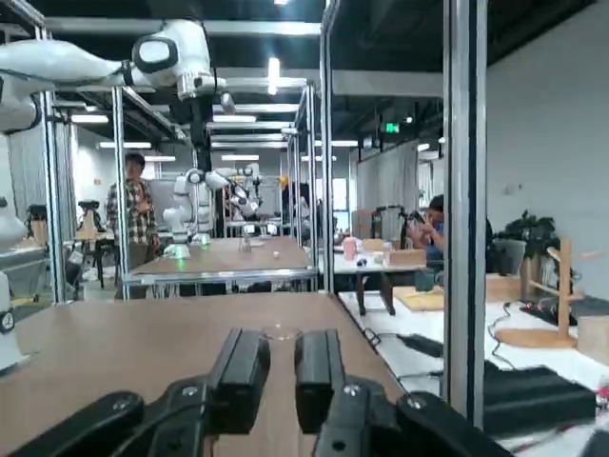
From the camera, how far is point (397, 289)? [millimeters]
It's roughly 1671 mm from the lens.
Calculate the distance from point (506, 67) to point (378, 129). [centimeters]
It's about 199.0 cm.
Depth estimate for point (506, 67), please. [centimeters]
It's roughly 472.2 cm from the lens.
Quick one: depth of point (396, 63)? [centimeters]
It's about 516.4 cm away.
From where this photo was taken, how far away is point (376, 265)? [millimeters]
Close to 2439 mm.
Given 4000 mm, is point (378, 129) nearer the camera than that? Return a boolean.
False
